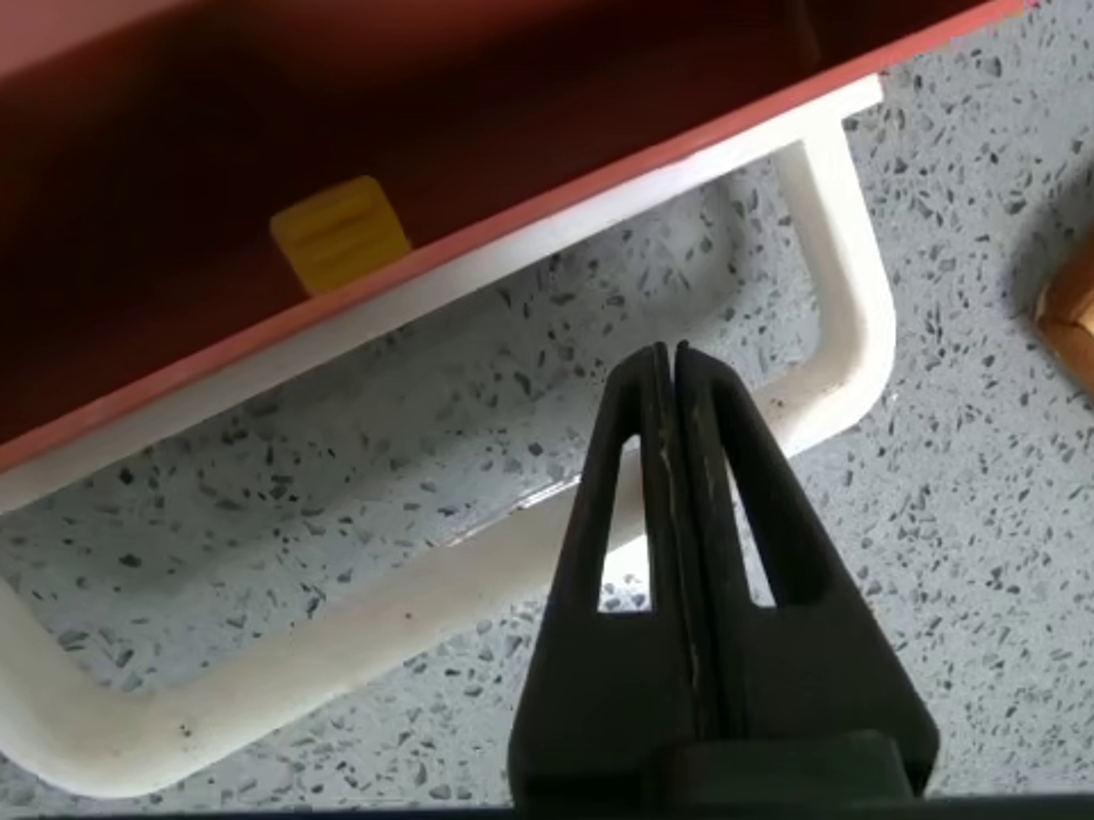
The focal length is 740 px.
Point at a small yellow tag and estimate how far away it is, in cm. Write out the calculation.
Pixel: (336, 235)
Opposite edges: (288, 260), (390, 209)
Size in the image = √((390 − 288)² + (260 − 209)²) = 114 px
True size ≈ 1.8 cm
Depth = focal length × true size ÷ size in the image = 740 × 1.8 ÷ 114 = 11.7 cm
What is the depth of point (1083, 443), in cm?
19.0
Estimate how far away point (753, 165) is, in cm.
15.3
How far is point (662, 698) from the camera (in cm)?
6.7
